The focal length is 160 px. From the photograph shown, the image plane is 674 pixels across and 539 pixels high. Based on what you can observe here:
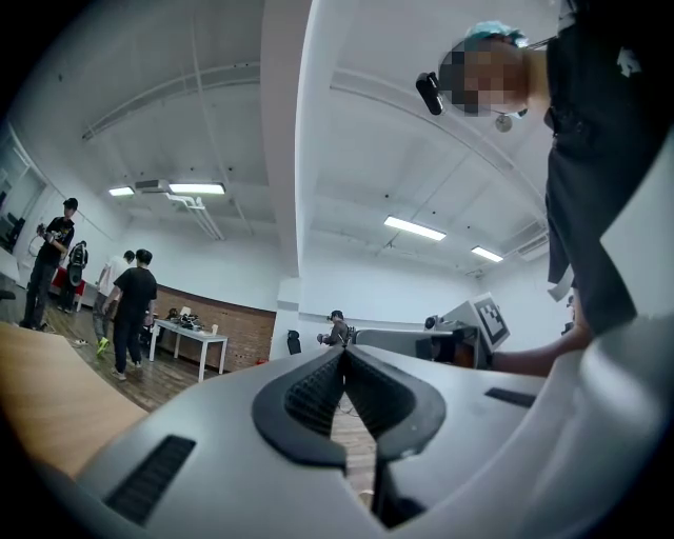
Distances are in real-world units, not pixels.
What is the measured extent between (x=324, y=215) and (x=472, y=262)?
14.898ft

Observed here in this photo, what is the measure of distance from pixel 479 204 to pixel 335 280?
131.27 inches

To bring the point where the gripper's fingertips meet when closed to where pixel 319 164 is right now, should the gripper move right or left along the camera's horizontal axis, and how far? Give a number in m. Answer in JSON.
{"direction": "left", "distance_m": 0.315}

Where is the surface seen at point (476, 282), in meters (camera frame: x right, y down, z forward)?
(4.580, 0.459, 4.359)

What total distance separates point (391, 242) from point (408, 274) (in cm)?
108.8

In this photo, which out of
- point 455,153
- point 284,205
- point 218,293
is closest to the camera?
point 284,205

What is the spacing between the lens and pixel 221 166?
183.5 cm

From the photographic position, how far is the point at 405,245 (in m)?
3.745

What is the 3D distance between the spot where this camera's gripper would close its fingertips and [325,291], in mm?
3197

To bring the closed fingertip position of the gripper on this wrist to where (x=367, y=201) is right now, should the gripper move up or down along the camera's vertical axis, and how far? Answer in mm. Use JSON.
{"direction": "up", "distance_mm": 1282}

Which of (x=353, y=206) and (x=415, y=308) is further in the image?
(x=415, y=308)

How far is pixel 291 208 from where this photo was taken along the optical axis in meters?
1.390

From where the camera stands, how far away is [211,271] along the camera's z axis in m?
2.923

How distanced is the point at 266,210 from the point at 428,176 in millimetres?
3058

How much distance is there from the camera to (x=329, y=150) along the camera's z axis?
1.980 meters

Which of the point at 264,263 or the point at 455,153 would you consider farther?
the point at 264,263

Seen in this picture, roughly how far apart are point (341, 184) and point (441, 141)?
1.660 metres

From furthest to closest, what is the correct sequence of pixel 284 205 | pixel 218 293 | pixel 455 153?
pixel 218 293 → pixel 455 153 → pixel 284 205

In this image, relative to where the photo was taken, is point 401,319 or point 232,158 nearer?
point 232,158

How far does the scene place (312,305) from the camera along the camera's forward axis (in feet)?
10.222

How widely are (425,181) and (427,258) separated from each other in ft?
7.425

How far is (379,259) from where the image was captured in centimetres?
379.3

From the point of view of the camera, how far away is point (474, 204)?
2.401 meters

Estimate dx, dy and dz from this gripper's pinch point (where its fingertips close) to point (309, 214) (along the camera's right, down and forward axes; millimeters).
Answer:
(-531, -996, 2517)

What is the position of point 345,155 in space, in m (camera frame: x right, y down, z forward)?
(0.093, -1.661, 2.032)

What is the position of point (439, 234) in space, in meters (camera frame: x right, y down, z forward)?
(1.776, -0.619, 2.527)

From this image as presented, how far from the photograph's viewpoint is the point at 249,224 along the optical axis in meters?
3.260
